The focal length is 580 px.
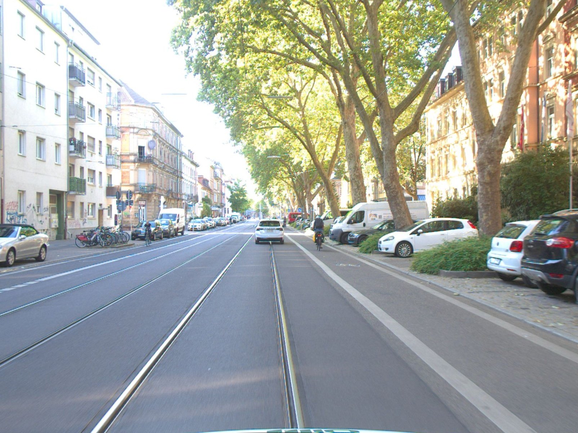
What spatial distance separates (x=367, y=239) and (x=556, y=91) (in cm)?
1653

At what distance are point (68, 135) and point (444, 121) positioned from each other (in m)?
34.2

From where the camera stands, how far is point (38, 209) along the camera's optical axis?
3827 centimetres

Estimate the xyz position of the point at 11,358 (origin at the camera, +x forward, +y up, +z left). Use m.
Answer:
(6.46, -1.50, 3.09)

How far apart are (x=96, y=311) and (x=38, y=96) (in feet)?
107

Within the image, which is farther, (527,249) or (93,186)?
(93,186)

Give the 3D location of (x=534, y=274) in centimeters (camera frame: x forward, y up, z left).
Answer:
(1143, -107, -478)

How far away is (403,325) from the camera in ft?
28.0

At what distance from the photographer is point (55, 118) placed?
40669mm

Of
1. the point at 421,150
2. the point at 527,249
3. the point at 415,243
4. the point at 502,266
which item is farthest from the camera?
the point at 421,150

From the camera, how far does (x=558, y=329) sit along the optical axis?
847 centimetres

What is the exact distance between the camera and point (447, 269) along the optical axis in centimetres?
1573

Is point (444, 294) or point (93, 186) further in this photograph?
point (93, 186)

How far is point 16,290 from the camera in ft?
43.2

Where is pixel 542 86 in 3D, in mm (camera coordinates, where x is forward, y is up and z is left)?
(36465, 7743, -15758)

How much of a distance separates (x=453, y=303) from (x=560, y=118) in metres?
27.4

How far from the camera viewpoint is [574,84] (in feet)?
107

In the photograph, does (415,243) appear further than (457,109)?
No

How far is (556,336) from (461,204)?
36073mm

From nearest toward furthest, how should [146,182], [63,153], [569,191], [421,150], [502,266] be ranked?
[502,266]
[569,191]
[63,153]
[421,150]
[146,182]

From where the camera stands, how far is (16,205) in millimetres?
34242

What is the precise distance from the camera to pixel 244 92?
4906 centimetres

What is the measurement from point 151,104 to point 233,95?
3341cm
